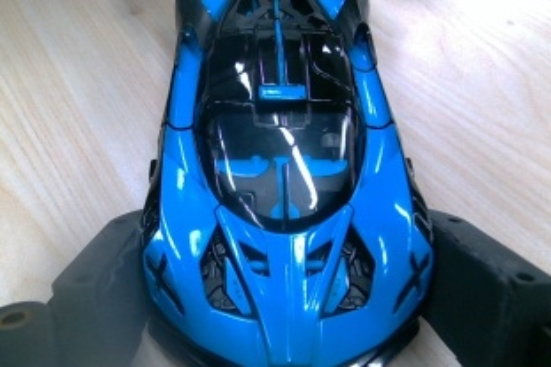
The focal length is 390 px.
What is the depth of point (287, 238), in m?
0.077
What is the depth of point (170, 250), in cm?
7.7
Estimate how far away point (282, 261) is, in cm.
7.7
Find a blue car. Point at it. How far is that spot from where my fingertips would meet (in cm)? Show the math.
Where the fingertips would meet: pixel (277, 234), depth ≈ 11.2 cm
Blue car: pixel (287, 256), depth ≈ 7.7 cm
Forward = object depth - fingertip depth = 7.7 - 11.2 = -3.5 cm
Right of the fingertips ≈ -0.1 cm
Down from the fingertips ≈ 0.2 cm
Straight-line distance = √(forward² + right² + down²) = √((-3.5)² + (-0.1)² + 0.2²) = 3.5 cm
